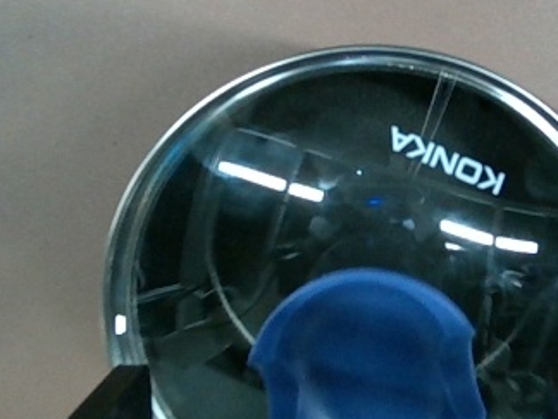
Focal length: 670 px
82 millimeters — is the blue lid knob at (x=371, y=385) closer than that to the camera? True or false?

false

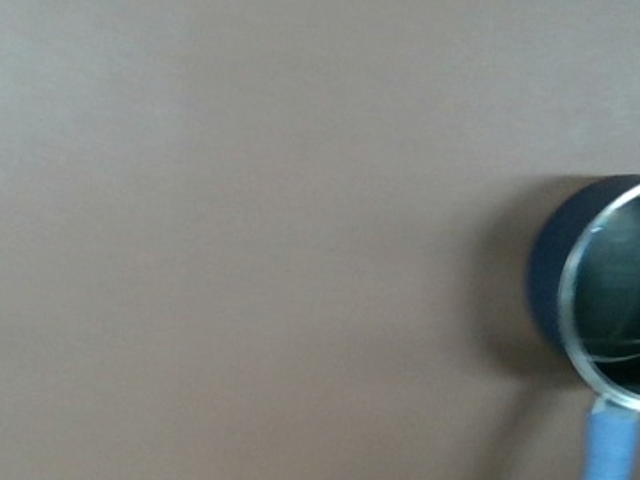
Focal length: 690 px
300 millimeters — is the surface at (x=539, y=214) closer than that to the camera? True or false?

false

